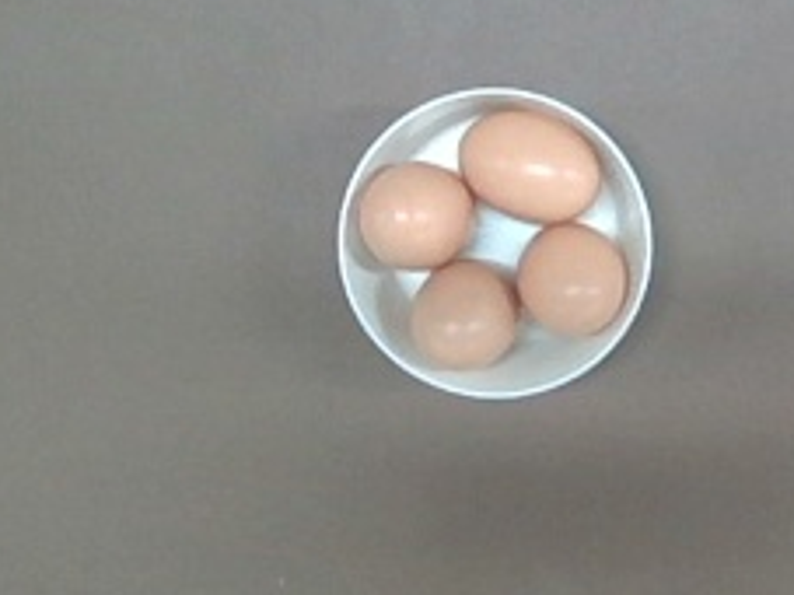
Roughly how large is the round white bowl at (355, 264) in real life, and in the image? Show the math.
Real size ≈ 12.3 cm
Edge pixels: (337, 245), (655, 245)
Size in the image = 655 - 337 = 318 px
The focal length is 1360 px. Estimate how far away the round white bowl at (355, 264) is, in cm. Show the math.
Distance = focal length · real size / size in the image = 1360 · 12.3 / 318 = 52.6 cm
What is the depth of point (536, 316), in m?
0.521
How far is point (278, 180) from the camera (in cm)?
55.9
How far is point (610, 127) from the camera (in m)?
0.555
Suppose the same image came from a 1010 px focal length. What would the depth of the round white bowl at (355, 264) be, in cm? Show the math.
Distance = focal length · real size / size in the image = 1010 · 12.3 / 318 = 39.1 cm
